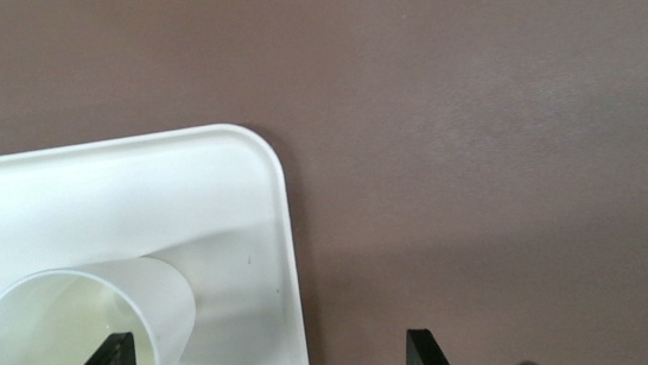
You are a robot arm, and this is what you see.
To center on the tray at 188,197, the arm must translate left.
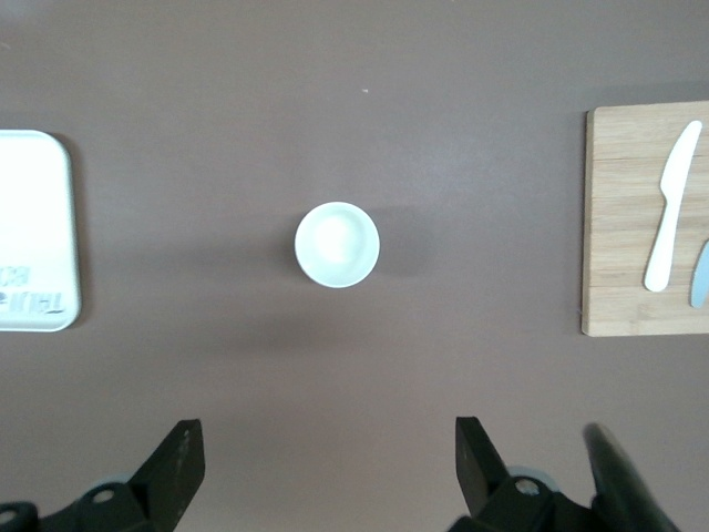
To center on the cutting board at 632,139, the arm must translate right.
